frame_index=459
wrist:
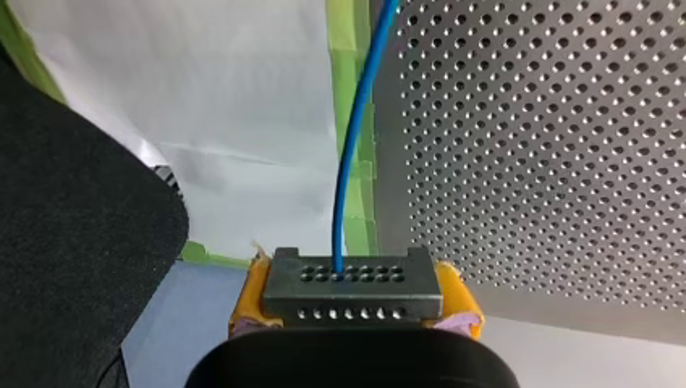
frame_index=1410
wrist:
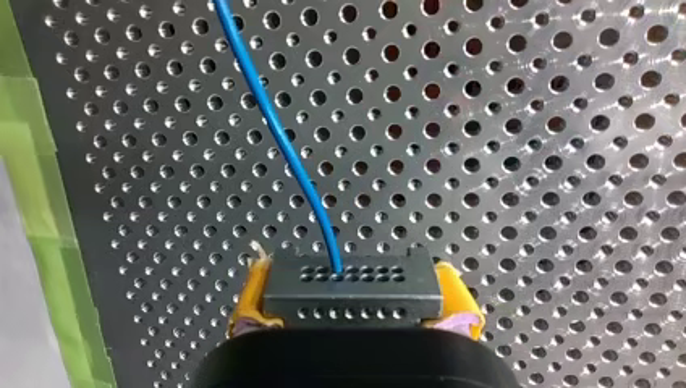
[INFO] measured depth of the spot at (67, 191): 32 centimetres
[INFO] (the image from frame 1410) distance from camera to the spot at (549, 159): 26 centimetres
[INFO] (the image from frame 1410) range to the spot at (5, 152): 32 centimetres
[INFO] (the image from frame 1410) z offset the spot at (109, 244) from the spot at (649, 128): 9 centimetres
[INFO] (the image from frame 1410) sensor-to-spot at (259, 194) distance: 29 centimetres
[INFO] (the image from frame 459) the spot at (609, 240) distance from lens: 51 centimetres
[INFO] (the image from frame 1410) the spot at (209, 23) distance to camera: 26 centimetres
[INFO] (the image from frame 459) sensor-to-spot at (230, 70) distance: 52 centimetres
